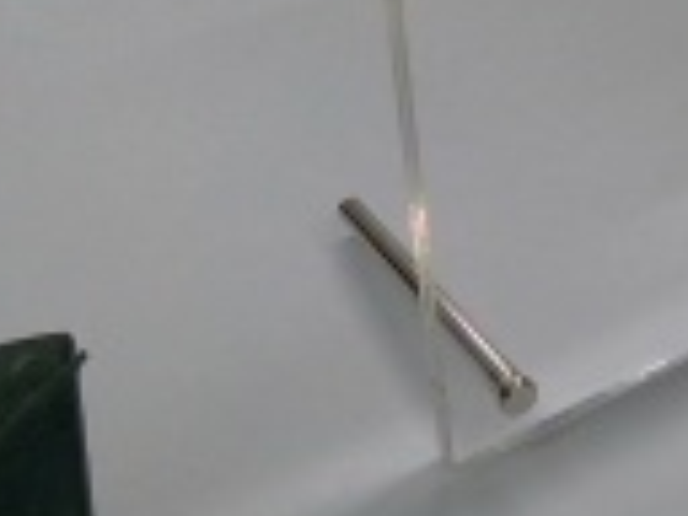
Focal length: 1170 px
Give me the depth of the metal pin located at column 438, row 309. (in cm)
24.3
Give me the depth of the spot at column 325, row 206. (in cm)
27.4
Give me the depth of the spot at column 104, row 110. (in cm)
30.7
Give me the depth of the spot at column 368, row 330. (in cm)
24.5
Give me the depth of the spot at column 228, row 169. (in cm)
28.6
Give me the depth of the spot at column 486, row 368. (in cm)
23.3
